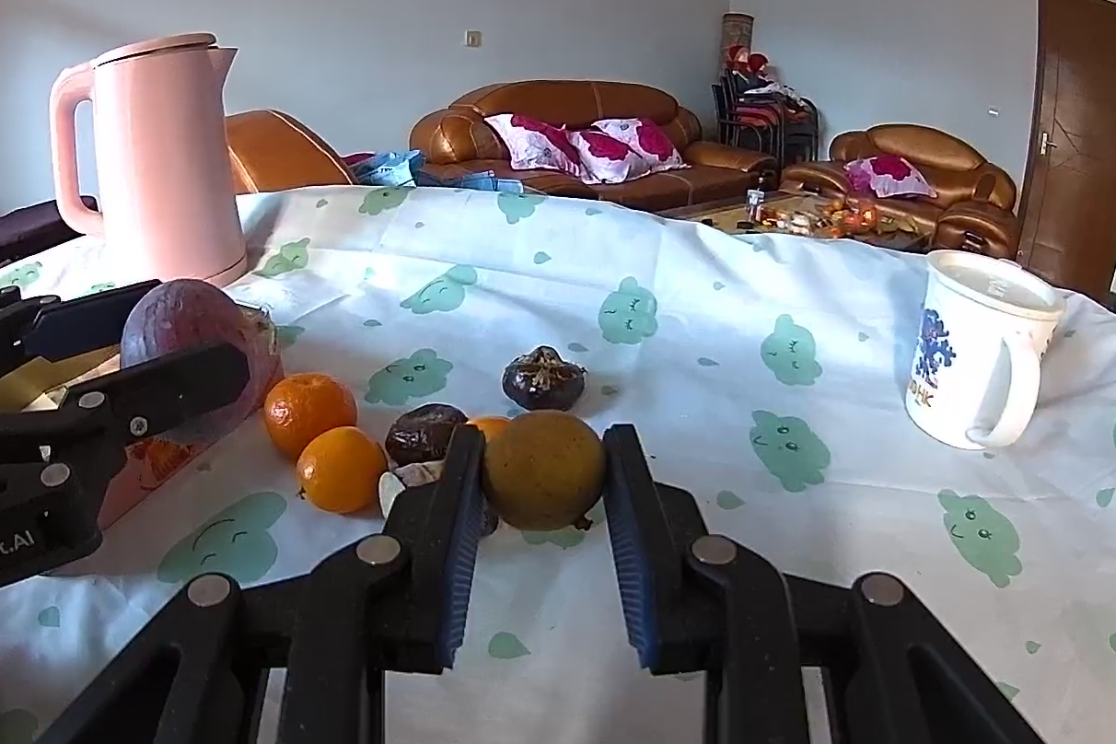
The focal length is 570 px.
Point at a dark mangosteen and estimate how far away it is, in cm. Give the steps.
Pixel: (543, 378)
Edge pixels: (511, 360), (575, 403)
Size in the image = sqrt((575 - 511)**2 + (403 - 360)**2) = 77 px
True size ~ 4.1 cm
Distance from the camera = focal length * true size / size in the image = 570 * 4.1 / 77 = 30.4 cm
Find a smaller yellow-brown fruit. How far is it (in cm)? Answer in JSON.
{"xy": [543, 469], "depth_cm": 10.1}
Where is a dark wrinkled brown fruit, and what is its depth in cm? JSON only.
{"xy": [424, 434], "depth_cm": 24.5}
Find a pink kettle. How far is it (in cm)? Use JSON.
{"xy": [158, 162], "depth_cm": 38.7}
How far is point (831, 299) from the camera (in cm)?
37.6
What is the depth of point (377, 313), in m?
0.418
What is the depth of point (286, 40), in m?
2.262
